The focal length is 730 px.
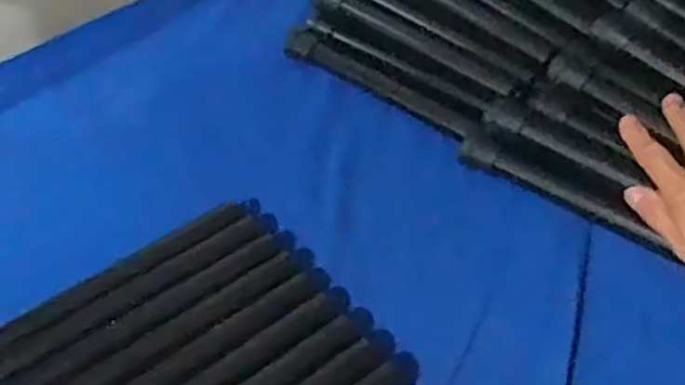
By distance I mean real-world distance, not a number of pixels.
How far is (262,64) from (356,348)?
419mm

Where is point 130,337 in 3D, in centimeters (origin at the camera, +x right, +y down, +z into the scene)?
(-15.3, 10.4, 52.9)

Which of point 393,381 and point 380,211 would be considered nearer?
point 393,381

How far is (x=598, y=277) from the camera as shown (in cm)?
54.5

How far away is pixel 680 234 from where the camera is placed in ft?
1.646

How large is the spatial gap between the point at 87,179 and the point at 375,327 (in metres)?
0.341

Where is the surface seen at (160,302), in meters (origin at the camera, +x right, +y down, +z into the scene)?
(-0.135, 0.082, 0.545)

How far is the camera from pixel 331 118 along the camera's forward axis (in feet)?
2.349

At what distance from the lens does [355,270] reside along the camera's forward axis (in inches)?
22.67

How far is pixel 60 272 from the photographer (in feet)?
2.081

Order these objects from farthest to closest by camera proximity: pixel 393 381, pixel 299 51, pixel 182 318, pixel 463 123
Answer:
pixel 299 51 → pixel 463 123 → pixel 182 318 → pixel 393 381

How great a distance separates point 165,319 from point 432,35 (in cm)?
38.7

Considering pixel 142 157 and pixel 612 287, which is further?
pixel 142 157

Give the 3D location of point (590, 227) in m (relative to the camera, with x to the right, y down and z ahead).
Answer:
(0.194, 0.027, 0.573)

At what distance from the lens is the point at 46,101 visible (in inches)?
31.40

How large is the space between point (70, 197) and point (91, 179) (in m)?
0.029

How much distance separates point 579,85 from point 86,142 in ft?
1.583

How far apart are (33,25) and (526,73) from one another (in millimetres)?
769

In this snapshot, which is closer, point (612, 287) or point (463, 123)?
point (612, 287)

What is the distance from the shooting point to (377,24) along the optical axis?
0.757 m

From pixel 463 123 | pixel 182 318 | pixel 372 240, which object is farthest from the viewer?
pixel 463 123

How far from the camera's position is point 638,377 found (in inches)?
19.15

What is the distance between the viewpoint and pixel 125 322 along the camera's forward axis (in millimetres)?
535
